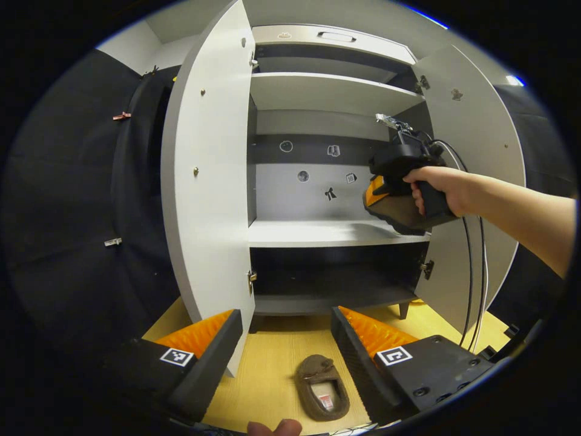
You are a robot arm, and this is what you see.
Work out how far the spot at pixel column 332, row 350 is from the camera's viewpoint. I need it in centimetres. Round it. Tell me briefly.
Estimated at 38 cm.

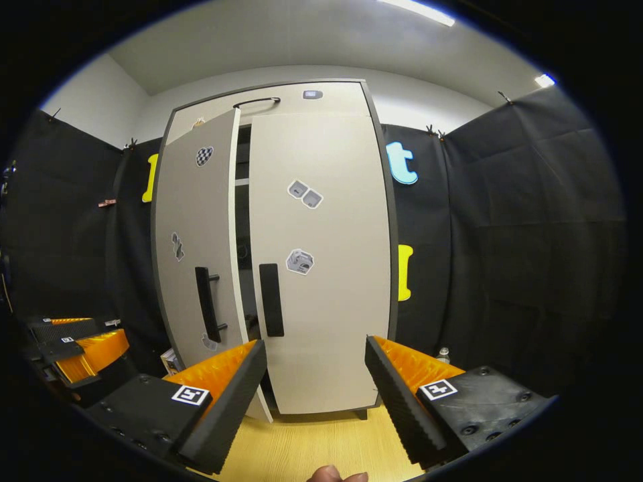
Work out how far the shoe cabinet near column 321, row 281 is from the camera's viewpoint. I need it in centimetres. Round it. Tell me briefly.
Estimated at 38 cm.

